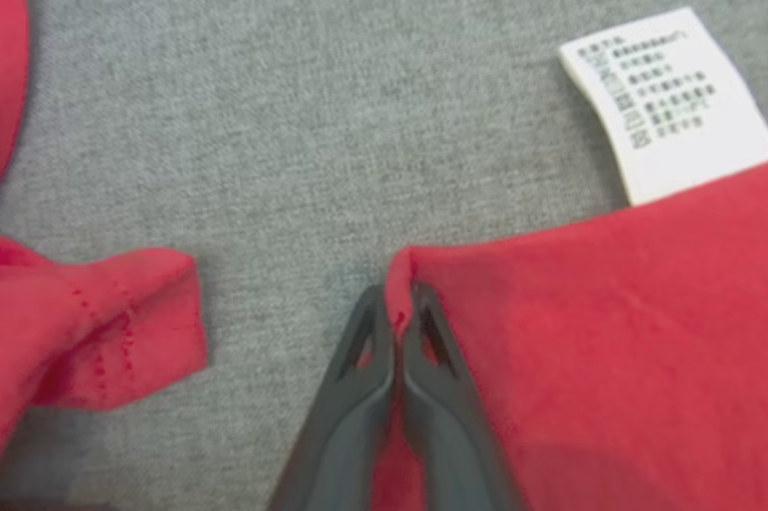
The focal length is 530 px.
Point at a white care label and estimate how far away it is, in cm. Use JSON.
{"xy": [658, 78], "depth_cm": 9.1}
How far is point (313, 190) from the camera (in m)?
0.101
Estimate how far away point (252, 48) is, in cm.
10.4
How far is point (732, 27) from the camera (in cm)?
9.4
